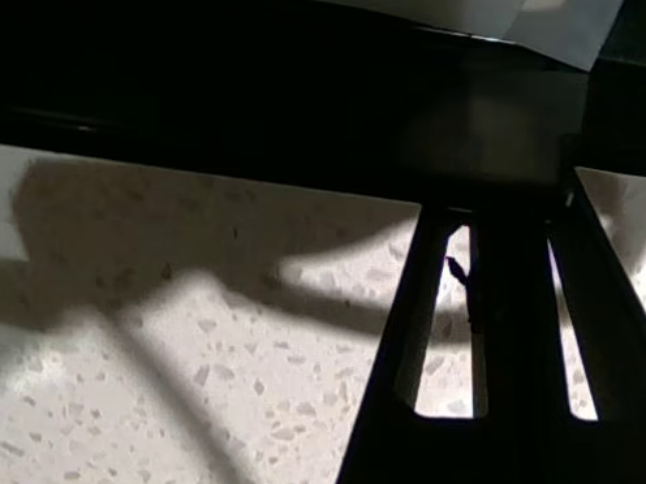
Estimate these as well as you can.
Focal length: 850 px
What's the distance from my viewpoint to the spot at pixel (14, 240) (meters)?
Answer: 0.180 m
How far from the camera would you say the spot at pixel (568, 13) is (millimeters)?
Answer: 136 mm
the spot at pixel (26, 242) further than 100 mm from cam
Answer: Yes
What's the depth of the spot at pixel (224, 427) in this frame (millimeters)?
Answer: 206 mm
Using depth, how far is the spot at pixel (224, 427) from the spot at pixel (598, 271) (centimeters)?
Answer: 12.4 cm
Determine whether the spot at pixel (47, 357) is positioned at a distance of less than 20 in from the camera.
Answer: Yes
